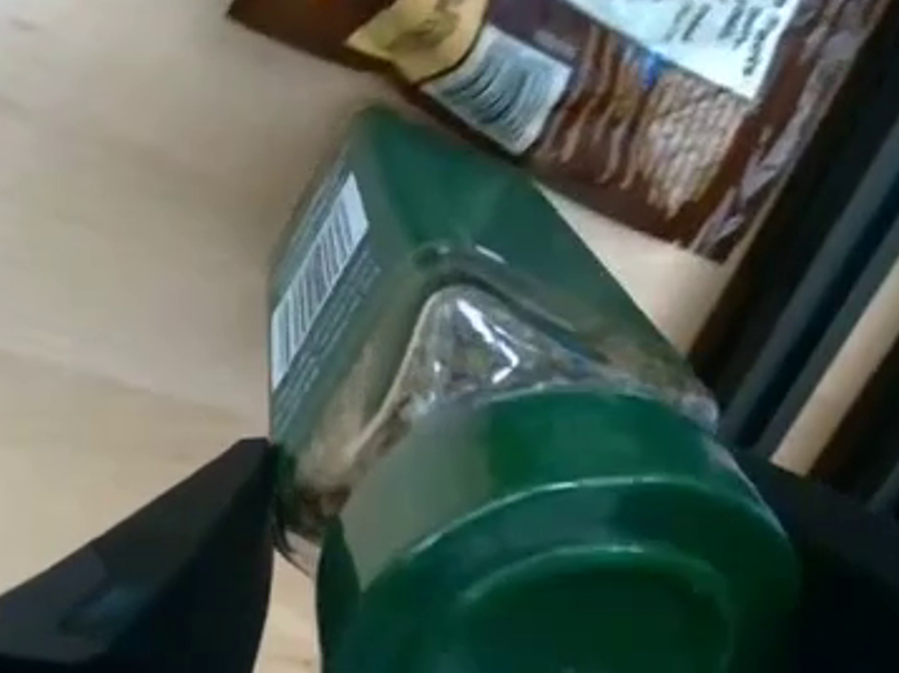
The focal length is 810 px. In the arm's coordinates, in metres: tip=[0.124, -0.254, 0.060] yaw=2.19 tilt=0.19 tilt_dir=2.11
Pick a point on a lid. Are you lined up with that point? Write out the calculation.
Lid: pixel (556, 619)
Going straight down, the gripper lands at: (469, 478)
Offset right in the picture ≈ -0.004 m
Offset up in the picture ≈ 0.012 m (measured parallel to the ground, though from here the point appears below the landing spot)
Picture right, in the arm's axes = (cos(yaw), sin(yaw)) = (cos(2.19), sin(2.19)) = (-0.580, 0.814)
Picture up, in the arm's axes = (-sin(yaw), cos(yaw)) = (-0.814, -0.580)
Move = offset right × picture right + offset up × picture up = -0.004 × (-0.580, 0.814) + 0.012 × (-0.814, -0.580) = (-0.007, -0.010) m
Target = tip + move = (0.124, -0.254) + (-0.007, -0.010) = (0.117, -0.264) m
Length of the move = √((-0.007)² + (-0.010)²) = 0.012 m
Lined up (within 0.02 m)? 0.012 < 0.02, so yes
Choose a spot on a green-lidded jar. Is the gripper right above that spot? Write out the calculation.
Green-lidded jar: pixel (443, 393)
Going straight down, the gripper lands at: (469, 478)
Offset right in the picture ≈ -0.010 m
Offset up in the picture ≈ 0.023 m
Picture right, in the arm's axes = (cos(yaw), sin(yaw)) = (cos(2.19), sin(2.19)) = (-0.580, 0.814)
Picture up, in the arm's axes = (-sin(yaw), cos(yaw)) = (-0.814, -0.580)
Move = offset right × picture right + offset up × picture up = -0.010 × (-0.580, 0.814) + 0.023 × (-0.814, -0.580) = (-0.013, -0.021) m
Target = tip + move = (0.124, -0.254) + (-0.013, -0.021) = (0.111, -0.275) m
Length of the move = √((-0.013)² + (-0.021)²) = 0.025 m
Lined up (within 0.02 m)? 0.025 ≥ 0.02, so no
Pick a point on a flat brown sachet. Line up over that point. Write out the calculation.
Flat brown sachet: pixel (669, 16)
Going straight down, the gripper lands at: (469, 478)
Offset right in the picture ≈ 0.055 m
Offset up in the picture ≈ 0.059 m
Picture right, in the arm's axes = (cos(yaw), sin(yaw)) = (cos(2.19), sin(2.19)) = (-0.580, 0.814)
Picture up, in the arm's axes = (-sin(yaw), cos(yaw)) = (-0.814, -0.580)
Move = offset right × picture right + offset up × picture up = 0.055 × (-0.580, 0.814) + 0.059 × (-0.814, -0.580) = (-0.080, 0.011) m
Target = tip + move = (0.124, -0.254) + (-0.080, 0.011) = (0.044, -0.243) m
Length of the move = √((-0.080)² + 0.011²) = 0.081 m
Already lined up (within 0.02 m)? 0.081 ≥ 0.02, so no
